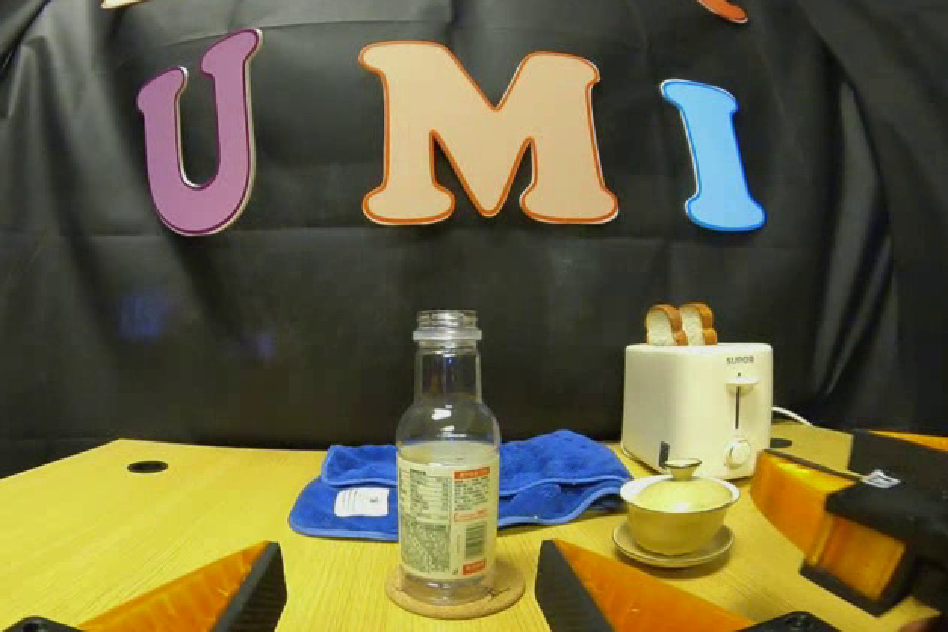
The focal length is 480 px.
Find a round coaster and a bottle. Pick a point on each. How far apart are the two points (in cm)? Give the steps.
Round coaster: at (507, 579), depth ~ 30.3 cm
Bottle: at (446, 440), depth ~ 26.7 cm
Gap across the image ~ 13.9 cm
Depth gap = 30.3 - 26.7 = 3.6 cm
Distance = sqrt(gap across the image**2 + depth gap**2) = sqrt(13.9**2 + 3.6**2) = 14.4 cm
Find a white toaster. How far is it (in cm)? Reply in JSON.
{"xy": [694, 387], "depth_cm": 40.8}
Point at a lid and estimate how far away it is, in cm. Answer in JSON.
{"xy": [688, 493], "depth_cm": 30.1}
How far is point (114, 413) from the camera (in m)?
0.658
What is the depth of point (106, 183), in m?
0.612
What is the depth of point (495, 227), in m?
0.614
